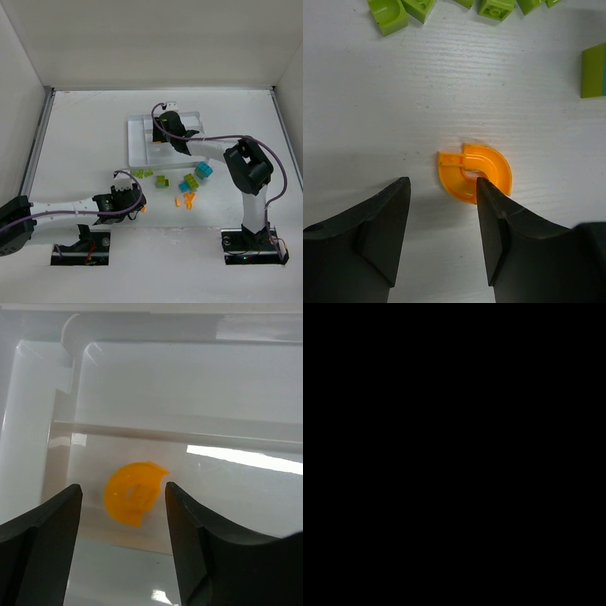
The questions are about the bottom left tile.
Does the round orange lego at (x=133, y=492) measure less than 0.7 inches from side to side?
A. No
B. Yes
A
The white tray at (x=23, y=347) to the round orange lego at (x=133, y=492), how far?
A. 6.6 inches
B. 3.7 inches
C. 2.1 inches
A
